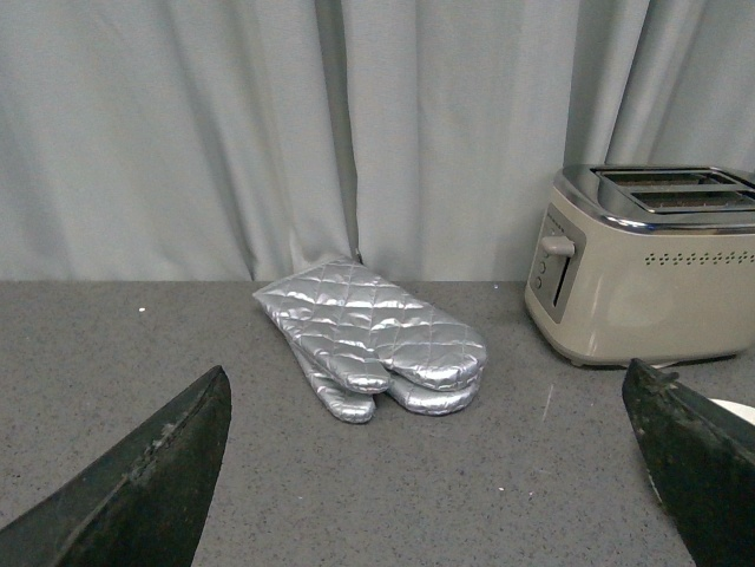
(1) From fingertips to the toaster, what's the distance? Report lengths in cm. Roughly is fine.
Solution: The toaster is located 42 cm from the end effector's fingertips.
